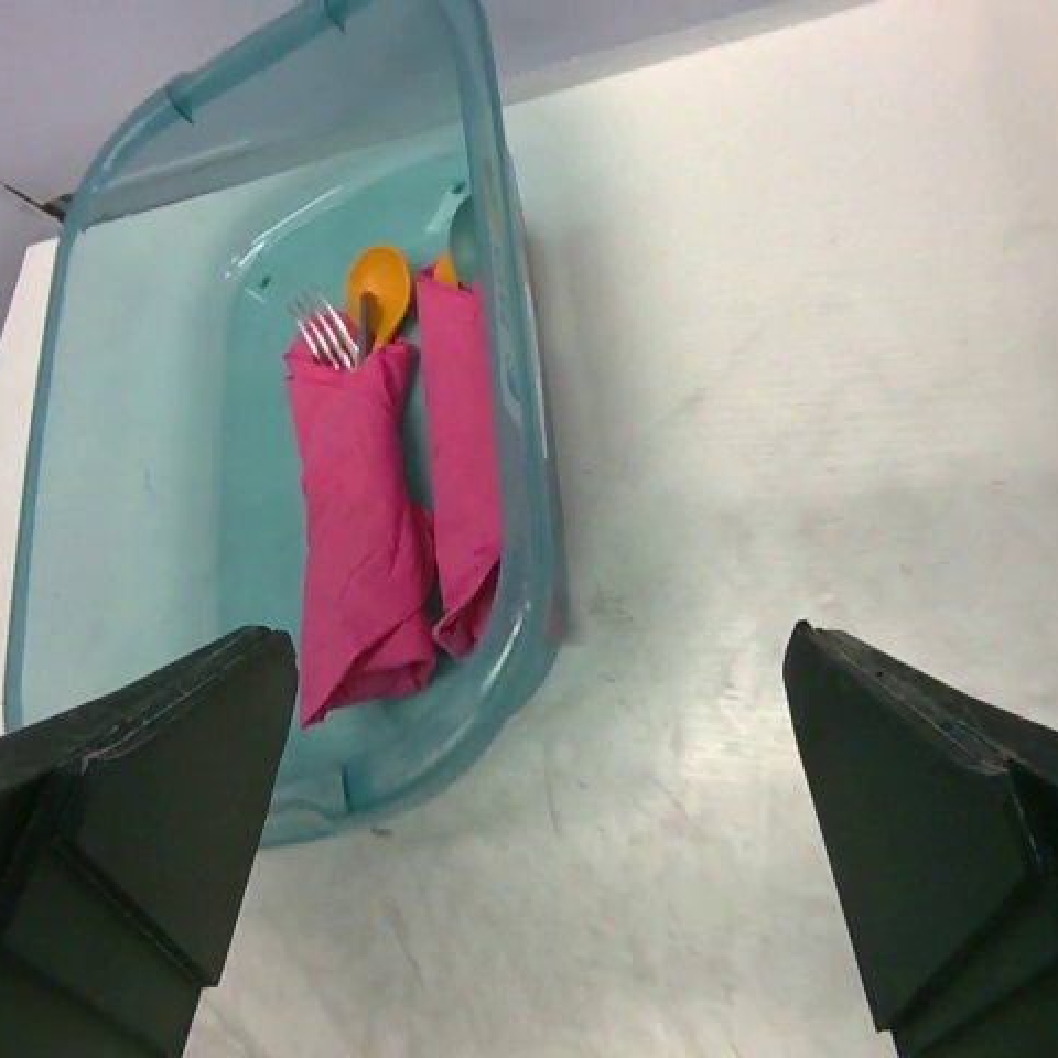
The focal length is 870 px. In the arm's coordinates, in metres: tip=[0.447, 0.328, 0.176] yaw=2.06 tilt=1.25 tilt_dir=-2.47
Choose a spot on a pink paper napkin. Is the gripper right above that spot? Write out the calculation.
Pink paper napkin: at (364, 644)
Spot straight below the gripper: (775, 731)
Offset right in the image ≈ -0.145 m
Offset up in the image ≈ 0.035 m
Image right, in the arm's axes = (cos(yaw), sin(yaw)) = (cos(2.06), sin(2.06)) = (-0.470, 0.883)
Image up, in the arm's axes = (-sin(yaw), cos(yaw)) = (-0.883, -0.470)
Move = offset right * image right + offset up * image up = -0.145 * (-0.470, 0.883) + 0.035 * (-0.883, -0.470) = (0.037, -0.144) m
New position = tip + move = (0.447, 0.328) + (0.037, -0.144) = (0.484, 0.184) m
Distance to move = sqrt(0.037^2 + (-0.144)^2) = 0.149 m
Lined up (within 0.02 m)? 0.149 >= 0.02, so no
